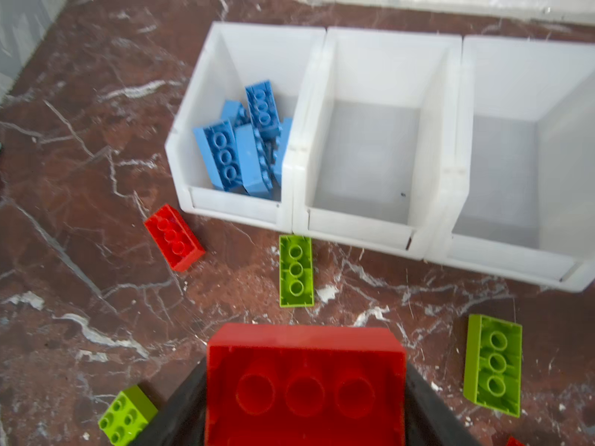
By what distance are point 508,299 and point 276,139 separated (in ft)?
0.913

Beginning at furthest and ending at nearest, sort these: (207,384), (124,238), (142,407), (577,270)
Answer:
(124,238)
(142,407)
(577,270)
(207,384)

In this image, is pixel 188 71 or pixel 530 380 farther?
pixel 188 71

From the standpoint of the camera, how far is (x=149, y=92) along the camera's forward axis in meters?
0.357

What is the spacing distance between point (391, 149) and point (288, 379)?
0.260 metres

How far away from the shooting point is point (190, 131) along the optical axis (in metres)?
0.242

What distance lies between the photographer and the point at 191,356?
0.252 m

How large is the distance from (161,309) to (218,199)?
5.08 inches

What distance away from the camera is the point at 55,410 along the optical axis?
25.5 centimetres

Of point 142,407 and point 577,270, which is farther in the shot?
point 142,407

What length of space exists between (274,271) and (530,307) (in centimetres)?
24.1

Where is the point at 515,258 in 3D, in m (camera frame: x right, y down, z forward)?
(0.176, 0.027, 0.200)

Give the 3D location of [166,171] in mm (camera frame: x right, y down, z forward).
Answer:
(-164, -60, 317)

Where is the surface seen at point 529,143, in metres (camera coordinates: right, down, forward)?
(0.246, -0.079, 0.264)

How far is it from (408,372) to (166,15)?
1.740 ft

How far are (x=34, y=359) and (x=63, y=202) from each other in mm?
171

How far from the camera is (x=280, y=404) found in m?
0.079

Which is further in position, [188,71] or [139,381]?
[188,71]

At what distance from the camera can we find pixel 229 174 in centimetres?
26.6

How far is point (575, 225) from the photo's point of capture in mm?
203

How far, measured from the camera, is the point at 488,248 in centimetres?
20.2

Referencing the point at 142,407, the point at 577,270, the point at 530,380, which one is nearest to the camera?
the point at 577,270

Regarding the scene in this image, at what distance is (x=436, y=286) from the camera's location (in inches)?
9.46
